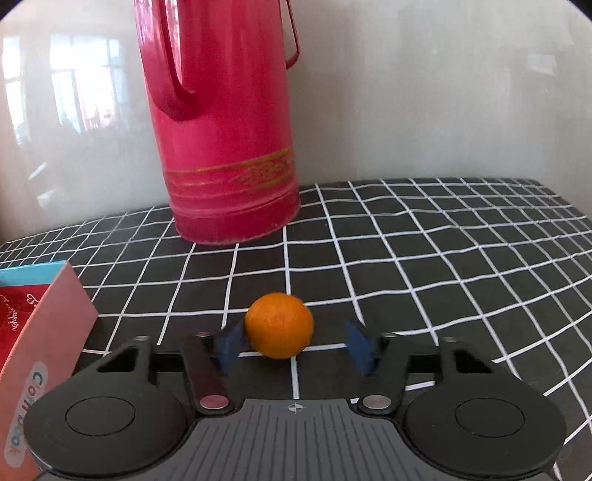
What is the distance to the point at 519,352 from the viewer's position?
13.1 cm

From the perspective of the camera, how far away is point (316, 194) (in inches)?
13.12

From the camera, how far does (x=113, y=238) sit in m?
0.29

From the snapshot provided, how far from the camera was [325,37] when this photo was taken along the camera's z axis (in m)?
0.27

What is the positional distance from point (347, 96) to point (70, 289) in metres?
0.37

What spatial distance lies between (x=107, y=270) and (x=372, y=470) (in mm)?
294

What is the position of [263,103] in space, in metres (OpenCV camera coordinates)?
(-0.027, -0.129, 0.209)

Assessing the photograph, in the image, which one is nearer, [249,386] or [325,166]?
[249,386]

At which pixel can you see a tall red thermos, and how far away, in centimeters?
(225,148), 21.4 centimeters

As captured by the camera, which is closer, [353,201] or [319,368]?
[319,368]

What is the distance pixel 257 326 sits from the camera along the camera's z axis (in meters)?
0.14

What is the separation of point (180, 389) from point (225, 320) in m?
0.07

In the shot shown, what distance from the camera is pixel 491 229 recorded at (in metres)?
0.25

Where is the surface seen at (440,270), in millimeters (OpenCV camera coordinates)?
(120, 12, 207)

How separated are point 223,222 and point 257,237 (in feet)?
0.12

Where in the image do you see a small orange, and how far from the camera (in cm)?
(279, 324), 14.0 cm

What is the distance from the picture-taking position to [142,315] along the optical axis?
189 millimetres

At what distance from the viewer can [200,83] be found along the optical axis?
0.17m

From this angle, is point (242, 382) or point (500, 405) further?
point (242, 382)

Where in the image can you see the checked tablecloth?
(426, 281)
